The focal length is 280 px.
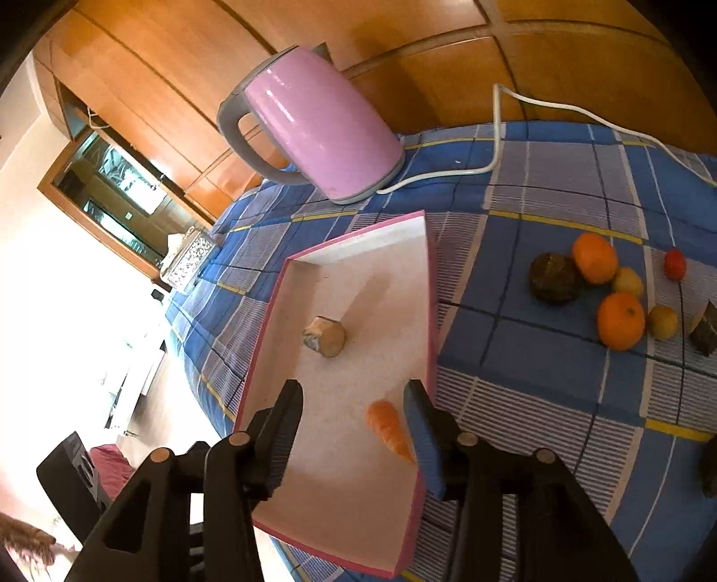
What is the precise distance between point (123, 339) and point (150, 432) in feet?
2.96

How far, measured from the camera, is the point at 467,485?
0.06 meters

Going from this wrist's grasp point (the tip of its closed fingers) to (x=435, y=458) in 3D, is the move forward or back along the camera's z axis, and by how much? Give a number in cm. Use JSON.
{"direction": "back", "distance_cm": 5.9}

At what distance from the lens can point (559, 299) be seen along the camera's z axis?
15.2cm

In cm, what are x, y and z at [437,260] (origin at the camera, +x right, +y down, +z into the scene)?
(7.7, -4.7, 23.9)

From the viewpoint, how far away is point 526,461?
0.06 m

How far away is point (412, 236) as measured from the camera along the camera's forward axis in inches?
10.39

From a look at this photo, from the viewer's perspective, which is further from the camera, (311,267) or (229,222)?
(229,222)

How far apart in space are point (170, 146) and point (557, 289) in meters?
1.26

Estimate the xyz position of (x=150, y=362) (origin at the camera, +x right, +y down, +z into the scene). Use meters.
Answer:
(-1.838, 0.461, 1.985)

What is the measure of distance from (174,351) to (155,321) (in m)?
2.02

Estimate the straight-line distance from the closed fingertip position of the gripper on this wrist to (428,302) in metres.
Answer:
0.09

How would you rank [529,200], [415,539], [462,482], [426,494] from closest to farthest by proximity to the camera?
[462,482], [415,539], [426,494], [529,200]

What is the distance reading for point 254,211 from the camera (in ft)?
2.12

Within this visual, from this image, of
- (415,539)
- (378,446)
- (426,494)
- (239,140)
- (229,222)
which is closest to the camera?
(415,539)

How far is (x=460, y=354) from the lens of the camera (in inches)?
7.37

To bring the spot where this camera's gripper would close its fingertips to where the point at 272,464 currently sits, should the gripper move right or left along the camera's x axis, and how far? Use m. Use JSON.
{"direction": "left", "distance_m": 0.024}

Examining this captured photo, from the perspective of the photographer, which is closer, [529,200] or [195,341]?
[529,200]

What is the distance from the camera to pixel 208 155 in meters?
0.76

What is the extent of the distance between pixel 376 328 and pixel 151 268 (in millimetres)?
2632

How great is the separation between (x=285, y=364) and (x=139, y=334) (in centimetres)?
252.8

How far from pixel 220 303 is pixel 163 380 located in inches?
77.08

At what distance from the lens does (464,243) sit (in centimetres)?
23.2

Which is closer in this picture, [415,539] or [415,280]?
[415,539]

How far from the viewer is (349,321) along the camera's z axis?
0.26 metres

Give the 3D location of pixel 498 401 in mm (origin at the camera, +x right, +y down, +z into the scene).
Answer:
(96, 59, 157)

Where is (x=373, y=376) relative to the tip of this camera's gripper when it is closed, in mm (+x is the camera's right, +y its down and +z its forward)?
(15, 15, 86)
